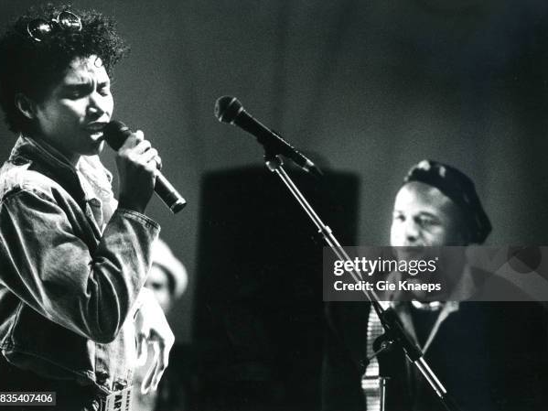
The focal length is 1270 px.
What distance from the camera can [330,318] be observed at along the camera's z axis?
5301 mm

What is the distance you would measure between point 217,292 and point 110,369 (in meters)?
0.56

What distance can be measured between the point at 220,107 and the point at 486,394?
65.1 inches

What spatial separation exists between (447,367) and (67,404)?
61.9 inches

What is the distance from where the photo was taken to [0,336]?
4932 mm

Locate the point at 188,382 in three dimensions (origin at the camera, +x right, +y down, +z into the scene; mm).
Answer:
(-354, 728, 5222)

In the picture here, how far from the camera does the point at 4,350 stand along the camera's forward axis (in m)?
4.94

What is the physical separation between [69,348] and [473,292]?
5.65 ft

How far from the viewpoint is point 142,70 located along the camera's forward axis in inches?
214

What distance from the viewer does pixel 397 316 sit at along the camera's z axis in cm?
525

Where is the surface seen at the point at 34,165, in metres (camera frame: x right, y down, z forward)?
(-0.97, -0.16, 5.15)

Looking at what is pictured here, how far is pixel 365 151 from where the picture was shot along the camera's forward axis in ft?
18.0

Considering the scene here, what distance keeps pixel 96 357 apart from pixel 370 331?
1.13m

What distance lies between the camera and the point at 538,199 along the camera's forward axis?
18.4 feet

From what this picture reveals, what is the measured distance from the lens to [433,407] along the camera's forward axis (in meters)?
5.18

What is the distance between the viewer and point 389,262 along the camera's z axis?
5.36 metres

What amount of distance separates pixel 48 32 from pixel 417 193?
5.60ft

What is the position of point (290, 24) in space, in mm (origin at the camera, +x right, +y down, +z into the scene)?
(72, -796, 5570)
